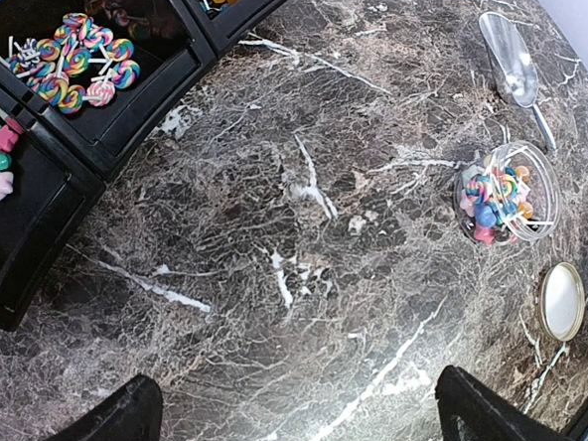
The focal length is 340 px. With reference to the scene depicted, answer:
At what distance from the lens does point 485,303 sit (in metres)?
0.265

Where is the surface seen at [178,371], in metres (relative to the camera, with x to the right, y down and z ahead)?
(-0.077, 0.102, 0.204)

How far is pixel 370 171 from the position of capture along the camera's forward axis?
0.268 metres

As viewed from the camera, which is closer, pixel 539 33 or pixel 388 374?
pixel 388 374

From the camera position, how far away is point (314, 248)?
244mm

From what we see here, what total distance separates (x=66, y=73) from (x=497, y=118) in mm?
424

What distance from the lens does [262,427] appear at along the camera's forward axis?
0.679 feet

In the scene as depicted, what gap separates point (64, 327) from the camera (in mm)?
193

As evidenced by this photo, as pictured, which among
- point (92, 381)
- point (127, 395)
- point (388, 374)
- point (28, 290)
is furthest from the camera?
point (388, 374)

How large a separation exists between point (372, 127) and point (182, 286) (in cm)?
19.8

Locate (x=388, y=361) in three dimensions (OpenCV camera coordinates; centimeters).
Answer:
(7.1, 10.6, 23.6)

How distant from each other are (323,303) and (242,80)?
0.186 metres

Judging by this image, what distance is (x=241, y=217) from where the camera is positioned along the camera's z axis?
0.238 meters

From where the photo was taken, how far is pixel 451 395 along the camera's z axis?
0.275 feet

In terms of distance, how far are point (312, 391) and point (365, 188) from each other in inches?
6.23

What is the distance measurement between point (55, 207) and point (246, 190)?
132mm

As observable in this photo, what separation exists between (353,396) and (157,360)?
0.461ft

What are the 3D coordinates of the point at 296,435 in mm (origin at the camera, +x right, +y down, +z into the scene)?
(2, 153, 210)

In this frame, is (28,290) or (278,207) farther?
(278,207)

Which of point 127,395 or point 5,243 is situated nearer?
point 127,395

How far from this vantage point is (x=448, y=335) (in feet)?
0.823

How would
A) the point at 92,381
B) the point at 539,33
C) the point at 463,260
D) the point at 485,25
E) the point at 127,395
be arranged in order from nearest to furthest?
the point at 127,395, the point at 92,381, the point at 463,260, the point at 485,25, the point at 539,33

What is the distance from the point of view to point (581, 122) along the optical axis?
37.6cm
